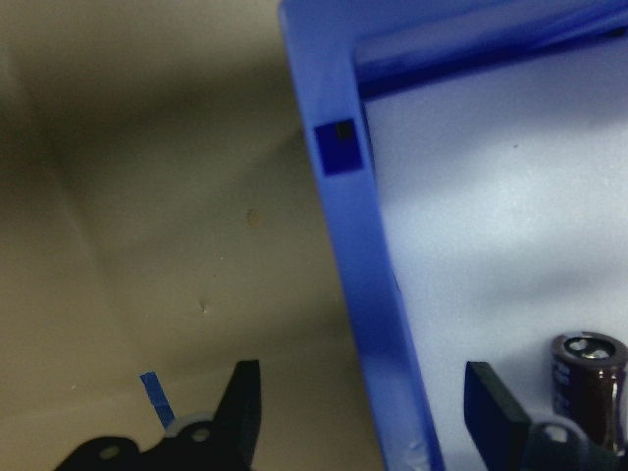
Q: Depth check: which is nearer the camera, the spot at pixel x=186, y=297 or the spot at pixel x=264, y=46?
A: the spot at pixel x=264, y=46
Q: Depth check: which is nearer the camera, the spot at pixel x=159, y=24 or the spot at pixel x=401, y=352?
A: the spot at pixel x=401, y=352
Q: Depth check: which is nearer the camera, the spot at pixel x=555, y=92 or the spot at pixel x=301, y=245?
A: the spot at pixel x=555, y=92
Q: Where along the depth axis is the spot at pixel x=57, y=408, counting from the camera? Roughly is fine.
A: around 27cm
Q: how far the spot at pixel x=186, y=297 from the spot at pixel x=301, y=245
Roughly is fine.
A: around 7cm
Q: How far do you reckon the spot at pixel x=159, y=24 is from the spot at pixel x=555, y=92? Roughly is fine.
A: around 18cm
